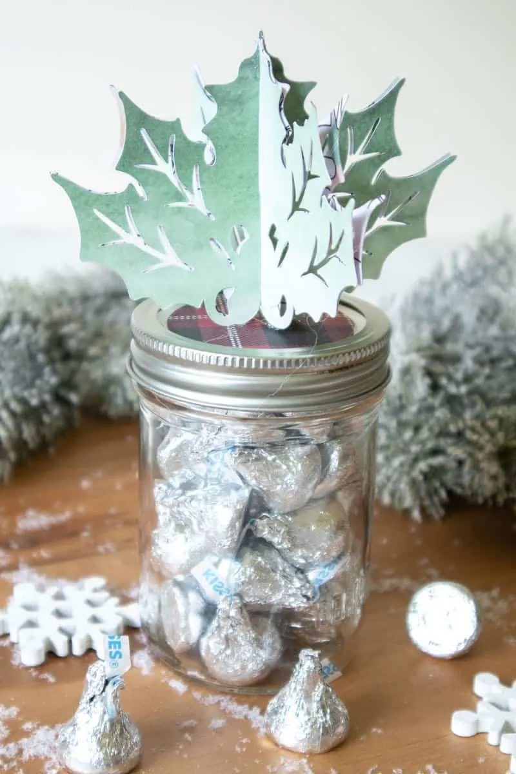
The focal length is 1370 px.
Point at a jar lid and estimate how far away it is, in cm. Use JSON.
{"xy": [260, 358], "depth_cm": 36.3}
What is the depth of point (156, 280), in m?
0.374
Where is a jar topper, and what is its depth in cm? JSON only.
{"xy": [255, 200], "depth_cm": 36.4}
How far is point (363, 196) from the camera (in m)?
0.396
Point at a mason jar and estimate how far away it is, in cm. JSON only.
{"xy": [256, 488], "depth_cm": 37.5}
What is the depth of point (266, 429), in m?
0.375
